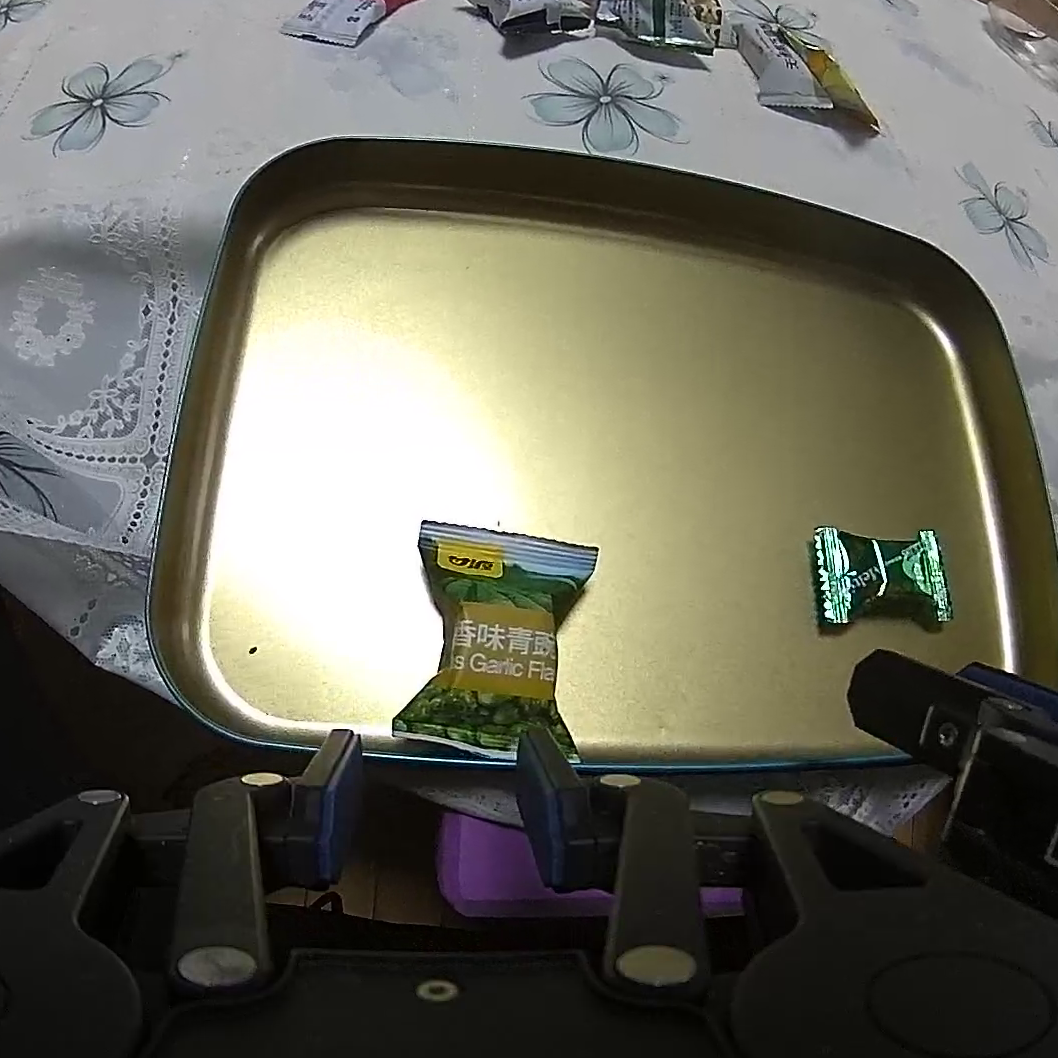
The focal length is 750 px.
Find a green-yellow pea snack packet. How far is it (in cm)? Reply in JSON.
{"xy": [497, 642], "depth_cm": 20.1}
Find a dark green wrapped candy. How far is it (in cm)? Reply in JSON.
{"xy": [879, 577], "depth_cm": 22.3}
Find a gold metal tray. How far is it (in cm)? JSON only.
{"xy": [633, 220], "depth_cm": 26.3}
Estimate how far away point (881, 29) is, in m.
0.35
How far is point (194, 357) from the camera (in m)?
0.21
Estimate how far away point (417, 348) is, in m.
0.25
